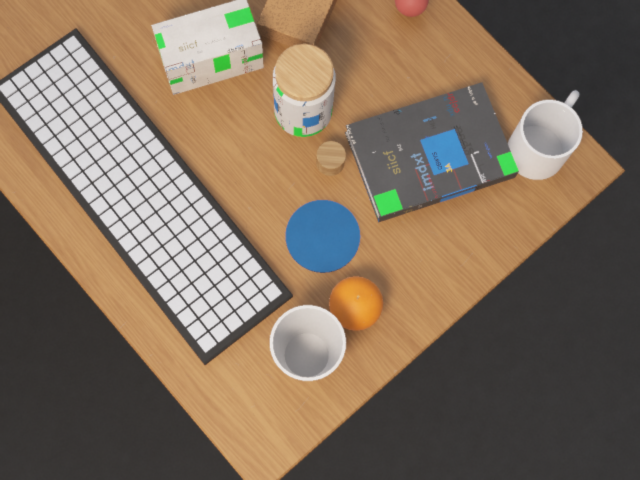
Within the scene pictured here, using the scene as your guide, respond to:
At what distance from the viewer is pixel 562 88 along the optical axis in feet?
6.391

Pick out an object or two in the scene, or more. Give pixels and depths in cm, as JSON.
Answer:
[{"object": "cylinder", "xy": [330, 158], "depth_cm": 123.3}, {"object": "book", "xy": [430, 151], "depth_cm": 124.2}]

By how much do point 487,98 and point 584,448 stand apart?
78.1cm

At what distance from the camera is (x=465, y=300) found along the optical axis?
1.221m

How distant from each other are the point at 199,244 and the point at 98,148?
172mm

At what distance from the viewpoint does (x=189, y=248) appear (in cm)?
121.1

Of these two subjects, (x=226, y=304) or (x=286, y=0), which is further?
(x=286, y=0)

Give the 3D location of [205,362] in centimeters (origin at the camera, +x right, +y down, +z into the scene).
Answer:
(-13.1, 14.0, 118.2)

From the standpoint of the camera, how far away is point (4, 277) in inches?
71.93

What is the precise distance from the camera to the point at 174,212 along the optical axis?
1.222 meters

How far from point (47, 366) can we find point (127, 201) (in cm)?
66.7

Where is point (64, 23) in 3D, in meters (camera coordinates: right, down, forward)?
(-0.321, -0.272, 1.299)

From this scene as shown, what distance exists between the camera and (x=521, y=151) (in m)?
1.214

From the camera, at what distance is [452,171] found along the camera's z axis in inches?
48.69

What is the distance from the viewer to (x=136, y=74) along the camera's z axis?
50.55 inches

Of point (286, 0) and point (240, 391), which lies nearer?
point (240, 391)

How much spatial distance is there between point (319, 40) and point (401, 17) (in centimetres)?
11.0

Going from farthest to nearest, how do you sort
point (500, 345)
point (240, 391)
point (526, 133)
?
point (500, 345) → point (526, 133) → point (240, 391)
